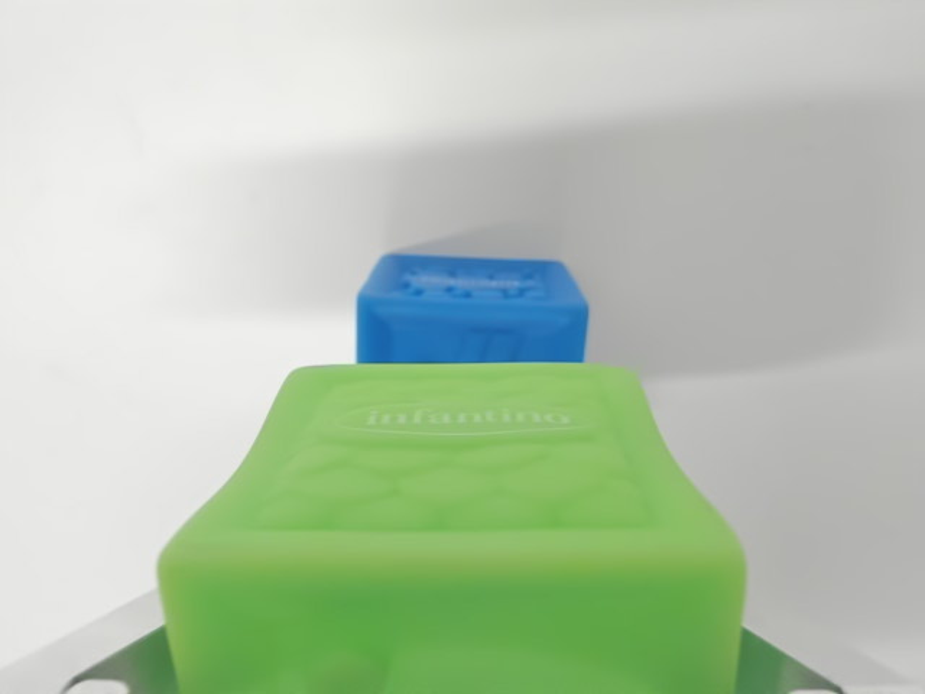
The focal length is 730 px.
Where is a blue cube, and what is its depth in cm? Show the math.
Position in the image: (425, 307)
Opposite edges: (357, 308), (587, 308)
Size in pixels = 587 − 357 = 230 px
Real size ≈ 5.3 cm
Depth = focal length × real size ÷ size in pixels = 730 × 5.3 ÷ 230 = 16.8 cm
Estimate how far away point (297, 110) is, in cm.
20.4
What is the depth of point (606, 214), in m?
0.21
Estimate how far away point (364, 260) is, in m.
0.22
